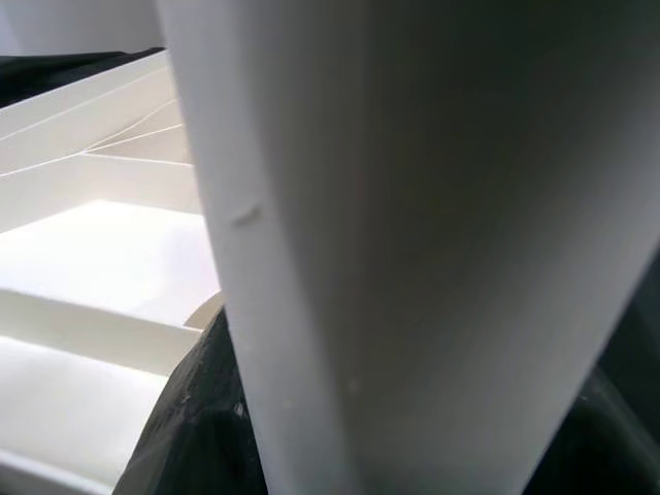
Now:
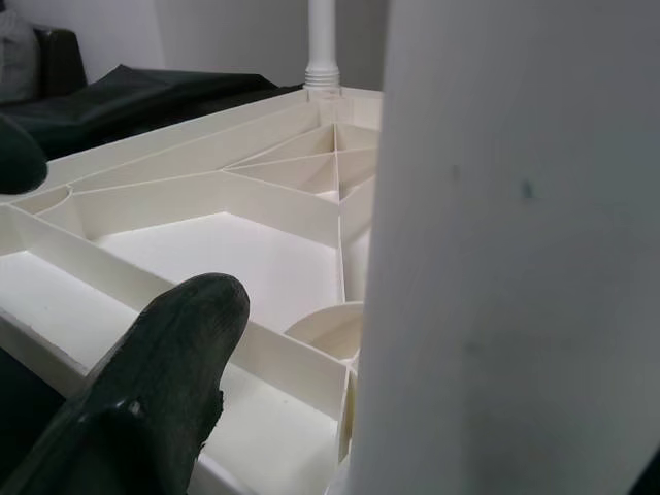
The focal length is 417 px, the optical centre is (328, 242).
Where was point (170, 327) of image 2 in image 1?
on the gripper
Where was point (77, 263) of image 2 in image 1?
out of view
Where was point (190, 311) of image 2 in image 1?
on the gripper
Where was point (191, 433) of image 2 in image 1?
on the gripper
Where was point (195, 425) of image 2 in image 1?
on the gripper
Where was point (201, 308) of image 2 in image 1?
on the gripper
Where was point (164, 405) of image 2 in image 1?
out of view
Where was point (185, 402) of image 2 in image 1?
on the gripper
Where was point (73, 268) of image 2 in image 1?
out of view
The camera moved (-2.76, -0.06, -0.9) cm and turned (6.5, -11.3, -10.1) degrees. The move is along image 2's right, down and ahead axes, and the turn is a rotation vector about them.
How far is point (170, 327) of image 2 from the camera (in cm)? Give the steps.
Match in image 1: it moves with the camera, so can't triangulate
Estimated depth: about 6.8 cm
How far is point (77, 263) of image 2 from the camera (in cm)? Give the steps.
Match in image 1: out of view, so can't triangulate
Estimated depth: about 20.8 cm
